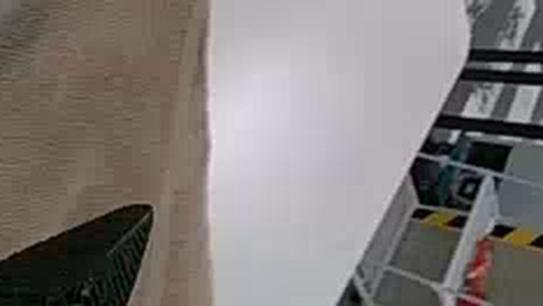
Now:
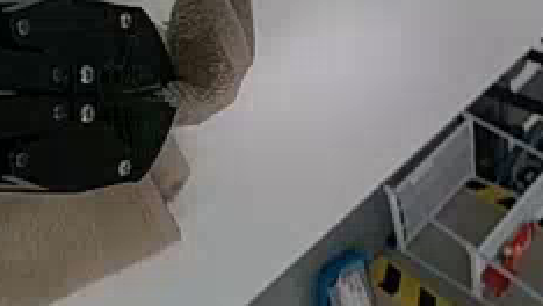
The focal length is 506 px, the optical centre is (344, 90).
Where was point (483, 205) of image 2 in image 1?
[435, 231]
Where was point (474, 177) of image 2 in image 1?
[418, 206]
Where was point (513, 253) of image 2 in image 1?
[478, 275]
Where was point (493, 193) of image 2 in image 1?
[440, 216]
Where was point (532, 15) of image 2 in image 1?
[436, 71]
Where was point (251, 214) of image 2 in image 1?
out of view
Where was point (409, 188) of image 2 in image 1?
hidden
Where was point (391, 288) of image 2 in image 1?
out of view
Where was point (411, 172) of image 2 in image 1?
hidden
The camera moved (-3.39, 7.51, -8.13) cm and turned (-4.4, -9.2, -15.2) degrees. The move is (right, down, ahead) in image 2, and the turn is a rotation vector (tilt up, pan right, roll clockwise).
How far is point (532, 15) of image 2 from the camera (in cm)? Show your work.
Match in image 1: (436, 71)
Lens distortion: small
Without the rotation = (436, 71) rotated by (4.4, 9.2, 15.2) degrees = (530, 68)
Shift in y = 68 - 15 = 53 px
Pixels from centre = 68 - 90 = -22 px
Depth = (focal length * move down - pixels from centre * move ahead) / shift = (506 * 7.51 - (-22) * (-8.13)) / 53 = (3800.06 - 178.86) / 53 = 3621.2 / 53 = 68.3 cm
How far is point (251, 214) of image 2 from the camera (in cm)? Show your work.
Match in image 1: out of view, so can't triangulate
Estimated depth ≈ 43.6 cm
